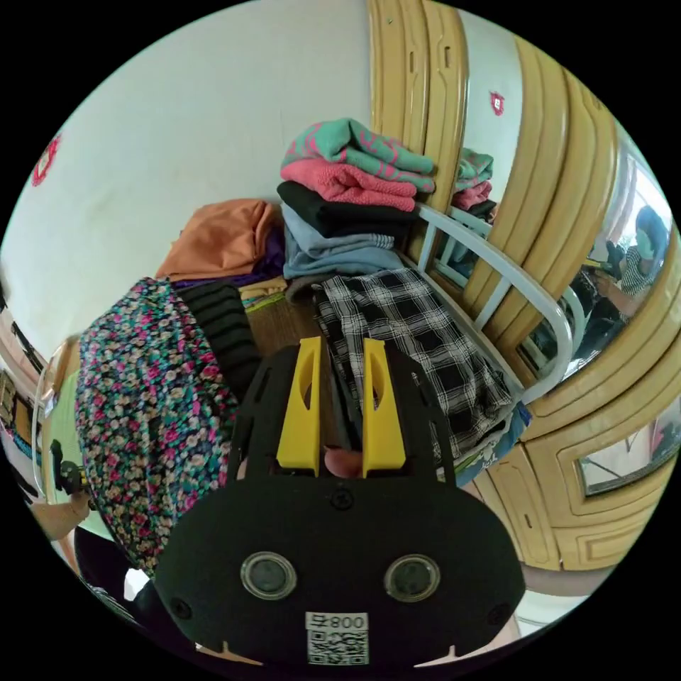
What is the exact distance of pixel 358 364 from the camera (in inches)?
12.00

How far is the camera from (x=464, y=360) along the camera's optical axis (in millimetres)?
329

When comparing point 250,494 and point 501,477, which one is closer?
point 250,494

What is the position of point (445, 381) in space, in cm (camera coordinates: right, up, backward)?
(17.5, -5.8, -31.1)

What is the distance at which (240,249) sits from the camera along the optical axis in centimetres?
42.1

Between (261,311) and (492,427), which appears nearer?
(492,427)

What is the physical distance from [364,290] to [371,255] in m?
0.180

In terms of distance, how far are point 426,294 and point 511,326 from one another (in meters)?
0.261

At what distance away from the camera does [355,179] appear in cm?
34.3

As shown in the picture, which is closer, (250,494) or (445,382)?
(250,494)

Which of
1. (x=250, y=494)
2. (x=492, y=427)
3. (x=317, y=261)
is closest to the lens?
(x=250, y=494)

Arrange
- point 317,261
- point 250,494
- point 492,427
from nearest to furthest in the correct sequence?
point 250,494, point 492,427, point 317,261

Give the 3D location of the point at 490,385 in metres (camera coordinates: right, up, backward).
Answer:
(0.289, -0.075, -0.324)

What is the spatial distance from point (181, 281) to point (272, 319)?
26.1 cm

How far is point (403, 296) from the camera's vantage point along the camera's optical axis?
1.283ft

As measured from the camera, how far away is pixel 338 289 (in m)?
0.378

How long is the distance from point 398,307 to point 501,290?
0.246 m

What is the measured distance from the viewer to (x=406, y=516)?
4.0 cm

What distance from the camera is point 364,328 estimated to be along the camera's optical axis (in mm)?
338

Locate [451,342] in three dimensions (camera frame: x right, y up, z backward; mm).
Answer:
(207, 8, -349)

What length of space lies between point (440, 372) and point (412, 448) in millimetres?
293

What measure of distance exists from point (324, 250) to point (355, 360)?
0.307 metres

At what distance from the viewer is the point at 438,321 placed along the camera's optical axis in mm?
370
